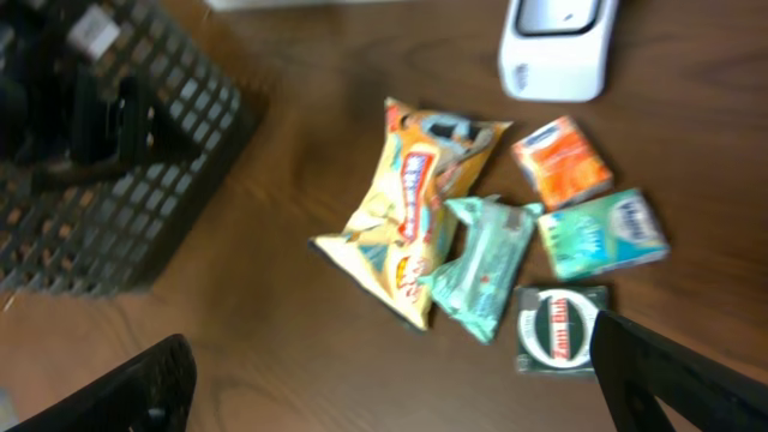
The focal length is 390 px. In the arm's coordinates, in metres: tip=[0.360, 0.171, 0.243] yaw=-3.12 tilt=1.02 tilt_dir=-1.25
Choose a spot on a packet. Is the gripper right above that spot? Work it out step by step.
Packet: pixel (390, 246)
Going straight down, the gripper lands at: (524, 412)
Error right in the image ≈ -0.091 m
Error up in the image ≈ 0.138 m
Image right, in the arm's axes = (cos(yaw), sin(yaw)) = (cos(-3.12), sin(-3.12)) = (-1.000, -0.022)
Image up, in the arm's axes = (-sin(yaw), cos(yaw)) = (0.022, -1.000)
Move = error right × image right + error up × image up = -0.091 × (-1.000, -0.022) + 0.138 × (0.022, -1.000) = (0.094, -0.136) m
Target = tip + move = (0.360, 0.171) + (0.094, -0.136) = (0.454, 0.035) m
Length of the move = √(0.094² + (-0.136)²) = 0.165 m
Lined up (within 0.02 m)? 0.165 ≥ 0.02, so no
